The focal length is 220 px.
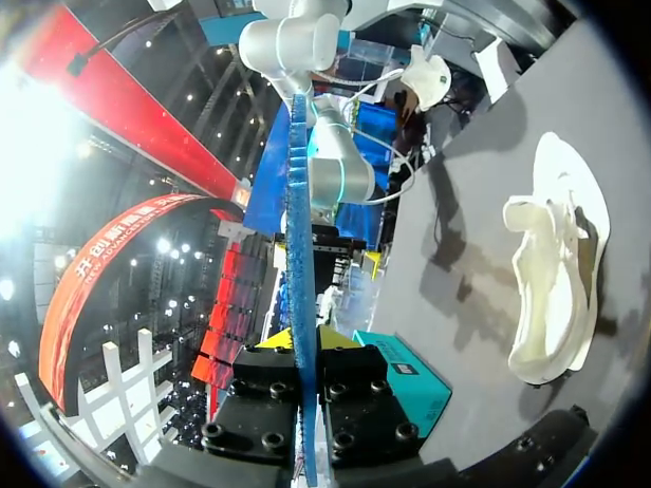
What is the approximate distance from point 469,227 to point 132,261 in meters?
5.30

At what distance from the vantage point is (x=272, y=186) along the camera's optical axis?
7.619 feet

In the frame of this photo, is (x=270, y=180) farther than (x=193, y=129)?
No

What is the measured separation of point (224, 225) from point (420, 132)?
231.20 inches

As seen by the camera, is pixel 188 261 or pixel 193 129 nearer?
pixel 193 129

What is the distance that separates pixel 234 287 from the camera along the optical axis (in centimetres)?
625.8

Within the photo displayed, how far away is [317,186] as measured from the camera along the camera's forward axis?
15.89 inches

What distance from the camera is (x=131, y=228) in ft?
10.30

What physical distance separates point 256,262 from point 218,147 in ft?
11.61

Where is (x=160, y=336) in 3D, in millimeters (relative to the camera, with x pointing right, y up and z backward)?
(-4297, -2421, -4286)

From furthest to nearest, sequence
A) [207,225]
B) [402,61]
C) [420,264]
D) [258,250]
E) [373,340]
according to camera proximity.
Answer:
[258,250], [207,225], [402,61], [420,264], [373,340]

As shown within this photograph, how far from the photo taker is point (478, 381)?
0.26m

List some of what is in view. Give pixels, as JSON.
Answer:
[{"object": "shoe", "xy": [555, 278]}, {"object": "insole", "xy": [298, 203]}]

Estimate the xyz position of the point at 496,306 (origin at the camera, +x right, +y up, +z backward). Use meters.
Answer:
(0.288, -0.105, -0.284)

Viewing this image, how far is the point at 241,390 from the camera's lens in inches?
2.49

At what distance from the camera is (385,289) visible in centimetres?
90.3

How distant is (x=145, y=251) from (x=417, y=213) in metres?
5.20

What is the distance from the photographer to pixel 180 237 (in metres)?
4.77
